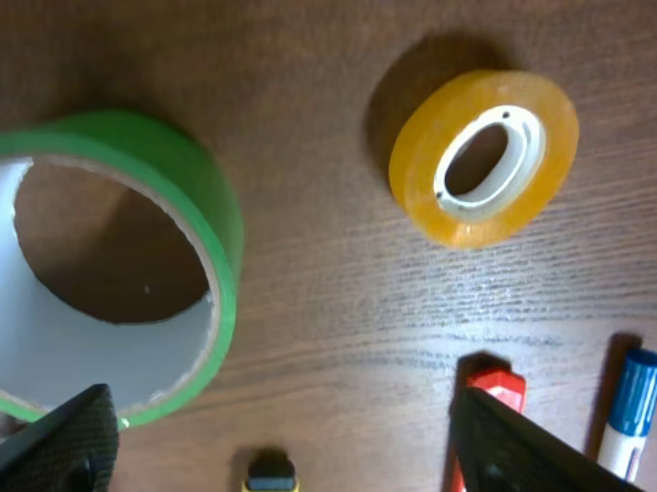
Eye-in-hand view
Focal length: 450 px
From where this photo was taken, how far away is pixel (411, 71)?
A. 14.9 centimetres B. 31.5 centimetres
A
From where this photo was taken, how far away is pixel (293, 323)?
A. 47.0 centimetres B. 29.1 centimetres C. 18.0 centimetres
C
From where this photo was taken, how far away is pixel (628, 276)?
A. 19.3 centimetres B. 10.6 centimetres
A
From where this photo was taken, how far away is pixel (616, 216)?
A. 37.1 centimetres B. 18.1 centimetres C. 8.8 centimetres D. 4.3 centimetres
B
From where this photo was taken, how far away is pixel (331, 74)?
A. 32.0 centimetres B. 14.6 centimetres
B
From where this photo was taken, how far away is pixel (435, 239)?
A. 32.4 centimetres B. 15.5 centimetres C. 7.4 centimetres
B
